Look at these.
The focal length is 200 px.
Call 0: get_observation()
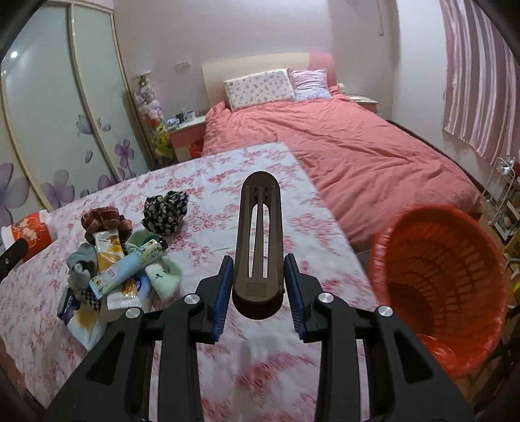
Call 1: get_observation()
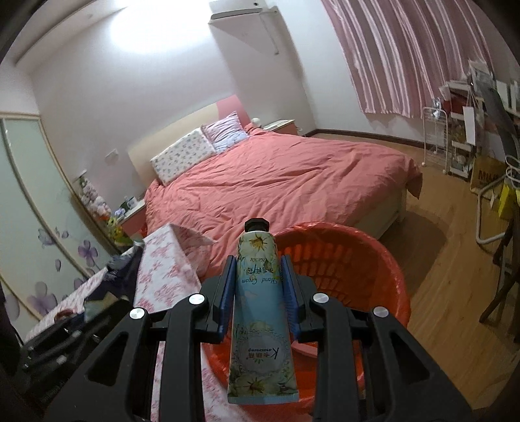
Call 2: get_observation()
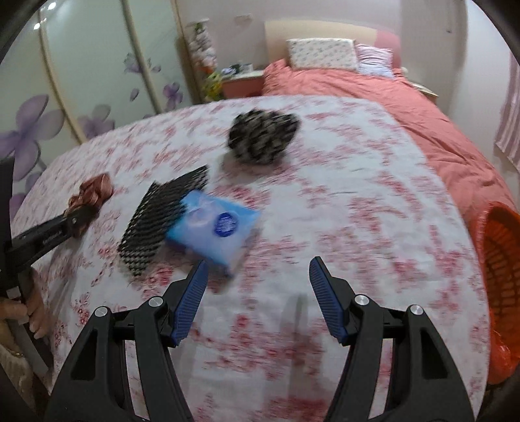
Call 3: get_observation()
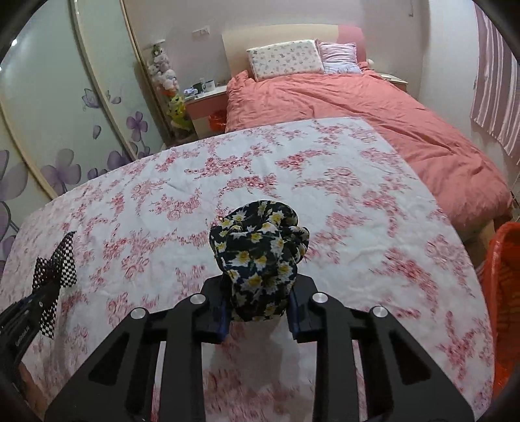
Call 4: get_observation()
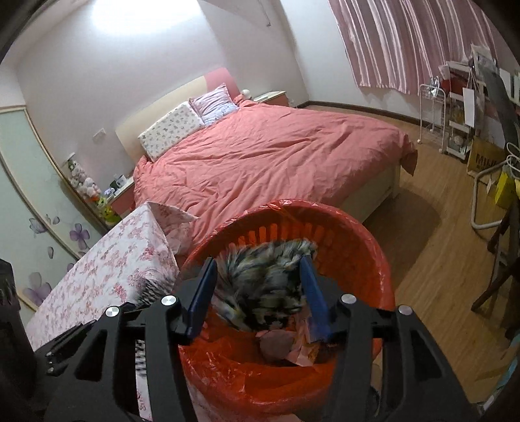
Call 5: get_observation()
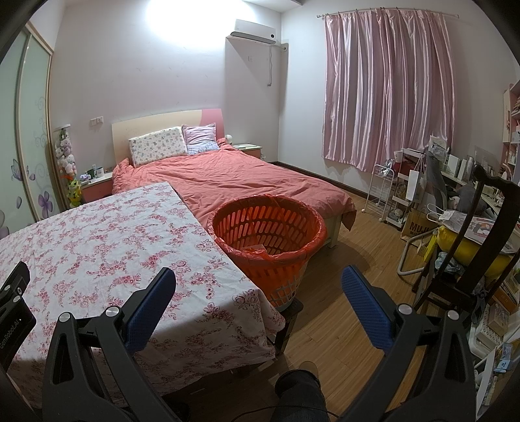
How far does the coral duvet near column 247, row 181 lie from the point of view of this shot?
Approximately 142.4 cm.
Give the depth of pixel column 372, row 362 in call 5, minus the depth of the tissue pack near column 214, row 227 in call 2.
51.5 cm.
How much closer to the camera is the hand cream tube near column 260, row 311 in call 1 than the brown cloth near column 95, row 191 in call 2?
10.3 cm.
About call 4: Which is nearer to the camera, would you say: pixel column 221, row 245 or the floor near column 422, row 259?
Pixel column 221, row 245.
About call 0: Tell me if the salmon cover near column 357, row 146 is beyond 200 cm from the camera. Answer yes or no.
No.
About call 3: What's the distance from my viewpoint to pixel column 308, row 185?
Approximately 20.7 cm.
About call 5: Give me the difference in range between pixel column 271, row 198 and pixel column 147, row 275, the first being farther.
Approximately 29.2 cm.
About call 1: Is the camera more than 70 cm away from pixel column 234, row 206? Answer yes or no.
Yes.
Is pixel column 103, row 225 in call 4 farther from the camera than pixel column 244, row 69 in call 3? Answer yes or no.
Yes.
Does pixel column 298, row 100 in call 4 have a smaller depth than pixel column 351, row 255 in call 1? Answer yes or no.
No.
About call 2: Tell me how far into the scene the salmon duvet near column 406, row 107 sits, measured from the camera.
Approximately 92.0 cm.
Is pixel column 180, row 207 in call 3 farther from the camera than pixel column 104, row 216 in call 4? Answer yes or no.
No.
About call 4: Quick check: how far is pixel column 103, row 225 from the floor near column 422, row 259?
Approximately 303.6 cm.
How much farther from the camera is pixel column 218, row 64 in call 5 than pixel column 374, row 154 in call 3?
196.8 cm.
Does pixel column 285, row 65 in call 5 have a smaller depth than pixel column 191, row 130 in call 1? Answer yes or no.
No.
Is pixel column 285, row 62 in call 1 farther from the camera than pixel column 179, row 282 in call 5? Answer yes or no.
Yes.
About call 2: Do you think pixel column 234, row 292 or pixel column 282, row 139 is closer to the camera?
Pixel column 234, row 292.
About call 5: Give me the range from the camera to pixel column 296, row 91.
Approximately 274.0 cm.
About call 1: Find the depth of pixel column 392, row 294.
Approximately 18.2 cm.
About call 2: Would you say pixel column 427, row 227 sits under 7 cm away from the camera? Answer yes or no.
No.
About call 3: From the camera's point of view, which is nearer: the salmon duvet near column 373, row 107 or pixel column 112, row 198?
Pixel column 112, row 198.
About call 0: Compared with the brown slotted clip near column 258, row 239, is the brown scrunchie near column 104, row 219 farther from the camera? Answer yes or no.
Yes.
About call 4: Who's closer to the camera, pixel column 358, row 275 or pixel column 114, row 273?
Pixel column 358, row 275.
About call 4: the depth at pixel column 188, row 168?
Approximately 125.3 cm.
